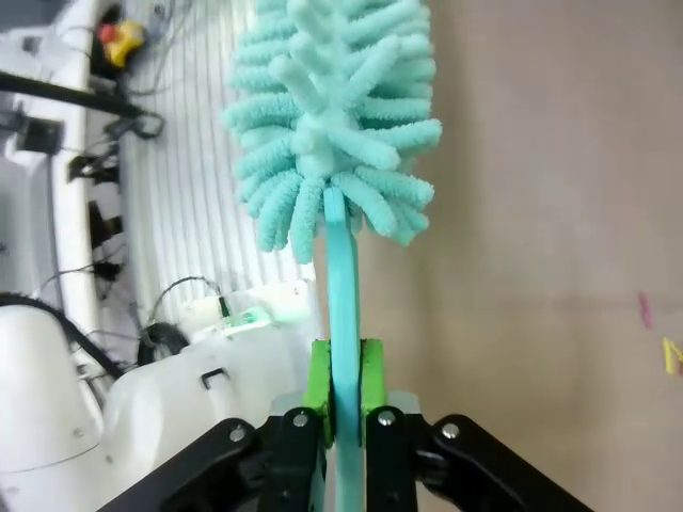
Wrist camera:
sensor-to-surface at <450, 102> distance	285 mm
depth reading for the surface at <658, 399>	215 mm
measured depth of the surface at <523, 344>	269 mm
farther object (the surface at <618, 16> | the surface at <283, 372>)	the surface at <283, 372>
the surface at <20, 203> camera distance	742 mm
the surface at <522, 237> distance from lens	267 mm
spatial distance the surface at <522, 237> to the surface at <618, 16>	217 mm
